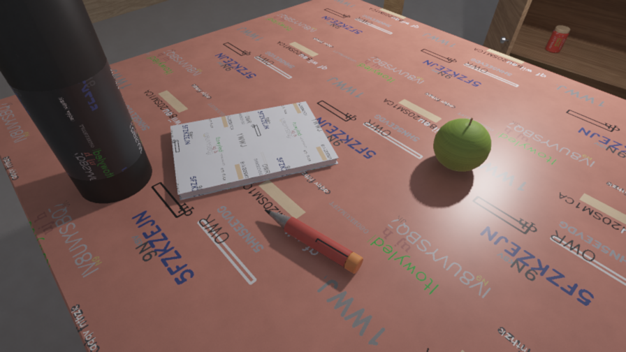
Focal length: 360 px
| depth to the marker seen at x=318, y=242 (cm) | 38.1 |
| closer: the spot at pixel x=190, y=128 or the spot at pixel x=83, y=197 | spot at pixel x=83, y=197 |
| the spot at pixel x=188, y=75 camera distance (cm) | 65.4 |
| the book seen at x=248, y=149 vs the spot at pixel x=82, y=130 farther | book seen at x=248, y=149 |
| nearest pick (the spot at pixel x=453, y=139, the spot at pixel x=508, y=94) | spot at pixel x=453, y=139 |
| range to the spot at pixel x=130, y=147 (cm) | 41.8 |
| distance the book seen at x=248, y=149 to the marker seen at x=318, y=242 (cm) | 18.2 |
